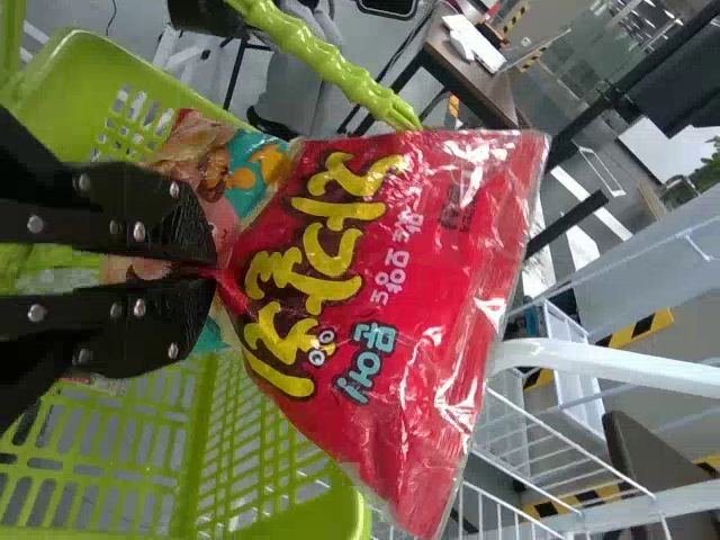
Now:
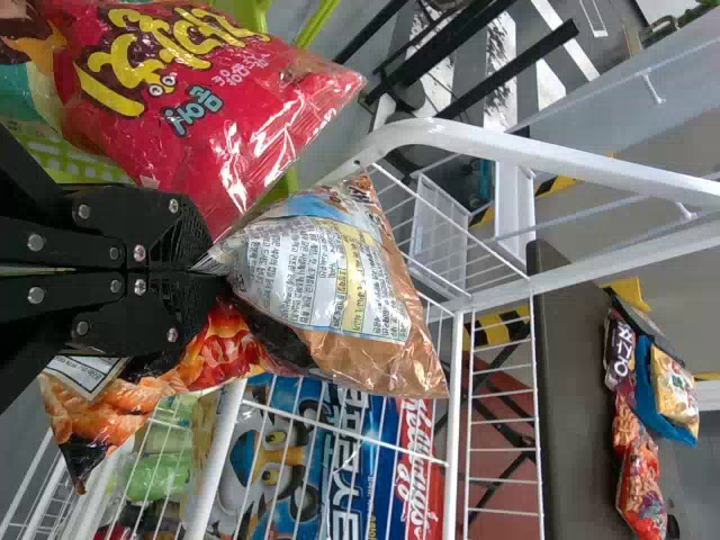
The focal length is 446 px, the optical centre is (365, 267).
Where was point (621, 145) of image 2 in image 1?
[676, 302]
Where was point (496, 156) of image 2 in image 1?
[618, 378]
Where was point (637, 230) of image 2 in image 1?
out of view
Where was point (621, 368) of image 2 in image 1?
out of view
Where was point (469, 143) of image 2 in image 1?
[586, 365]
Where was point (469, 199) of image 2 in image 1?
hidden
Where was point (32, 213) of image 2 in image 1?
on the gripper
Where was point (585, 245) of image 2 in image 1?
[663, 412]
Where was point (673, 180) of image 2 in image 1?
out of view
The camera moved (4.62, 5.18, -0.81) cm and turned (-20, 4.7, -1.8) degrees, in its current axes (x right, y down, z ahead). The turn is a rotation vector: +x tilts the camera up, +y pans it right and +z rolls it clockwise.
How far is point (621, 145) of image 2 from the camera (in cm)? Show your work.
In image 1: (676, 302)
Lens distortion: small
With the camera's turn undone = (676, 302) rotated by (20, -4.7, 1.8) degrees = (634, 155)
Shift in x = 634 − 621 = 13 px
Pixels from centre = 634 − 365 = 269 px
Depth = (focal length × move right − pixels from centre × move ahead) / shift = (446 × 4.62 − 269 × (-0.81)) / 13 = (2060.52 − (-217.89)) / 13 = 2278.41 / 13 = 175.3 cm
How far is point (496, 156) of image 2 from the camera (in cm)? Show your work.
In image 1: (618, 378)
Lens distortion: small
With the camera's turn undone = (618, 378) rotated by (20, -4.7, 1.8) degrees = (565, 225)
Shift in x = 565 − 496 = 69 px
Pixels from centre = 565 − 365 = 200 px
Depth = (focal length × move right − pixels from centre × move ahead) / shift = (446 × 4.62 − 200 × (-0.81)) / 69 = (2060.52 − (-162)) / 69 = 2222.52 / 69 = 32.2 cm
